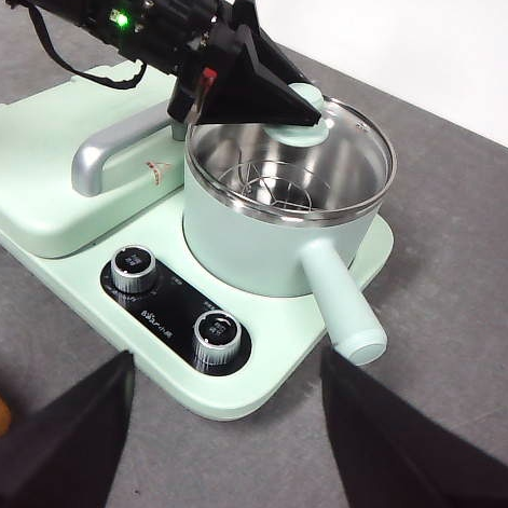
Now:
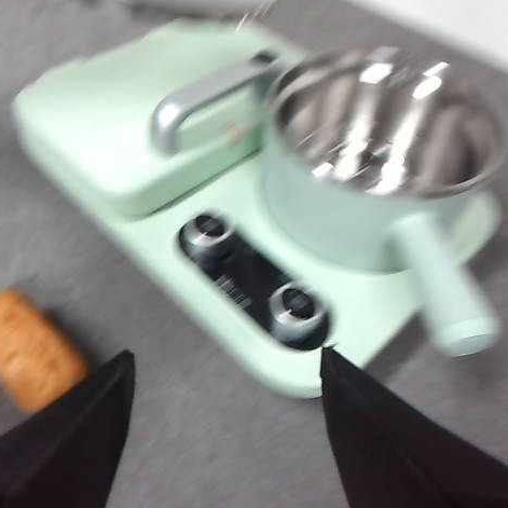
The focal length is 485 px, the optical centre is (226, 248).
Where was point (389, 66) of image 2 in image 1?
hidden
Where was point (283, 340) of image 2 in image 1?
[205, 366]
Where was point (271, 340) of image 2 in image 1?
[194, 368]
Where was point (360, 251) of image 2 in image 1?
[276, 278]
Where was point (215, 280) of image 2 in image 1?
[140, 313]
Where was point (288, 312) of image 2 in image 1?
[207, 340]
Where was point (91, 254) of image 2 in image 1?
[16, 294]
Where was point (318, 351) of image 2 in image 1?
[241, 374]
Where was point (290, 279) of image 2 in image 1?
[209, 309]
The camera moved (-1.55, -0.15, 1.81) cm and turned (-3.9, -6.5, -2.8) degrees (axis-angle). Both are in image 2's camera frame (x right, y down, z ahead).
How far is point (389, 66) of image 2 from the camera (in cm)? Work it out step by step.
In image 1: hidden, so can't triangulate
Depth by eye: about 35.8 cm
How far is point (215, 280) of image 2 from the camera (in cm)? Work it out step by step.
In image 1: (140, 313)
Lens distortion: small
Corrected for the turn = (140, 313) rotated by (3.9, 6.5, 2.8) degrees = (194, 276)
Shift in x = 194 - 215 = -21 px
Pixels from centre = 194 - 226 = -32 px
Depth = (focal length * move right - pixels from centre * move ahead) / shift = (485 * (-1.55) - (-32) * 1.81) / (-21) = (-751.75 - (-57.92)) / (-21) = -693.83 / (-21) = 33.0 cm
